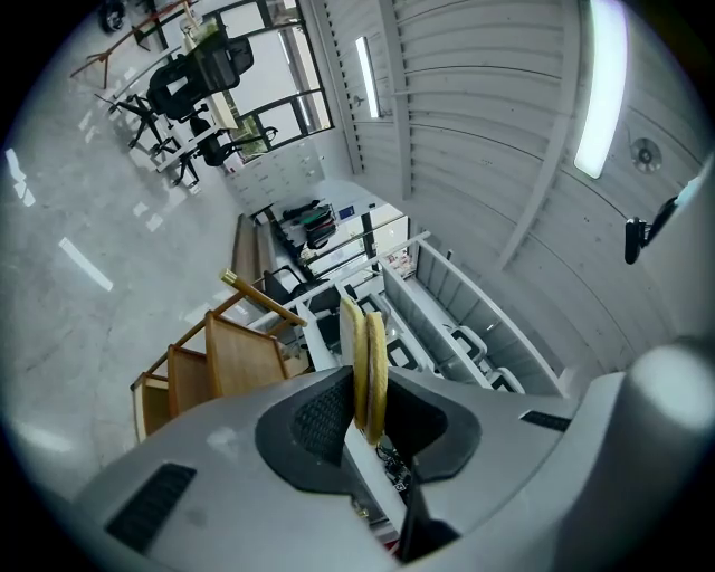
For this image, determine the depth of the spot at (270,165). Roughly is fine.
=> It's 8 feet away.
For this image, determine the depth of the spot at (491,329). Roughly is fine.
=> It's 4 feet away.
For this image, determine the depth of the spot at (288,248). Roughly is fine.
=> It's 13 feet away.
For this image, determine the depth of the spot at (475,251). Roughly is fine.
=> It's 6 feet away.
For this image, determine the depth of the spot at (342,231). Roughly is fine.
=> It's 17 feet away.
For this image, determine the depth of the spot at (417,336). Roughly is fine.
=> It's 5 feet away.
